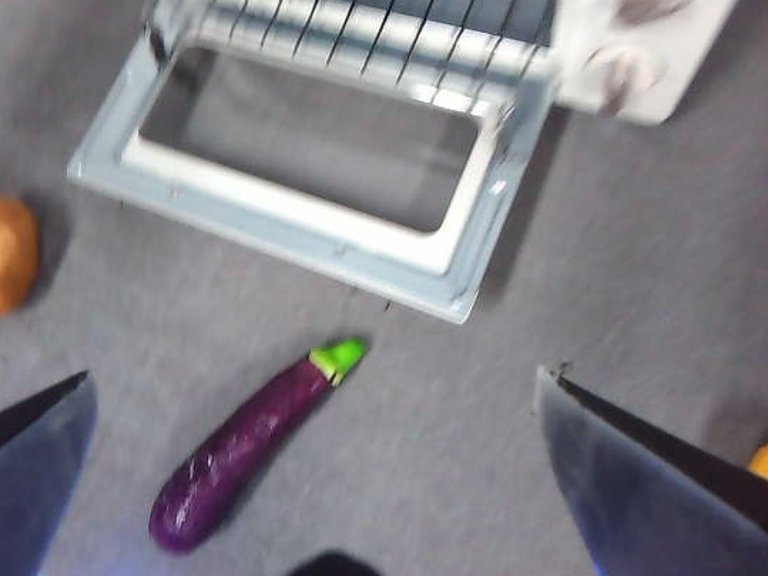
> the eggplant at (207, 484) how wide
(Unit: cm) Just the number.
4
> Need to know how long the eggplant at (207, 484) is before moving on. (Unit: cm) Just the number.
15
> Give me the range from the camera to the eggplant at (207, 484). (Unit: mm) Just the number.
390
